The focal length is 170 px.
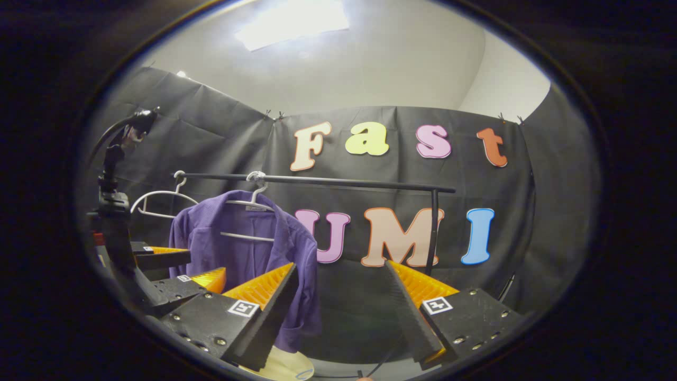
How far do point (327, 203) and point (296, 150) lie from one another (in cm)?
47.5

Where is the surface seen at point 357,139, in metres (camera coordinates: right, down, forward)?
(0.096, -0.349, 0.889)

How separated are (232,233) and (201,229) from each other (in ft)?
0.30

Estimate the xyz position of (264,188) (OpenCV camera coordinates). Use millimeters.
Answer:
(-199, -20, 412)

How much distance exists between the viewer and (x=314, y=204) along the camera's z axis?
0.86m

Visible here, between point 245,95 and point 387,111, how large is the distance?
174.5 centimetres

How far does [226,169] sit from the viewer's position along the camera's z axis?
83.5cm

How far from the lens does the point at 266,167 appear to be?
1.06 meters

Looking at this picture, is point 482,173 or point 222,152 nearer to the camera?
point 482,173

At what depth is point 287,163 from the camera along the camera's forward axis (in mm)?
1019

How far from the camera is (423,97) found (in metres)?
1.27

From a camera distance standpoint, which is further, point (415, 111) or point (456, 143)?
point (415, 111)

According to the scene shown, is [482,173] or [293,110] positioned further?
[293,110]

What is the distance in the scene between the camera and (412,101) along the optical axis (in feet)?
4.24

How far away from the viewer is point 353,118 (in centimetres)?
95.6

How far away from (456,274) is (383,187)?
61.0 cm

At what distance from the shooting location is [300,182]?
16.00 inches
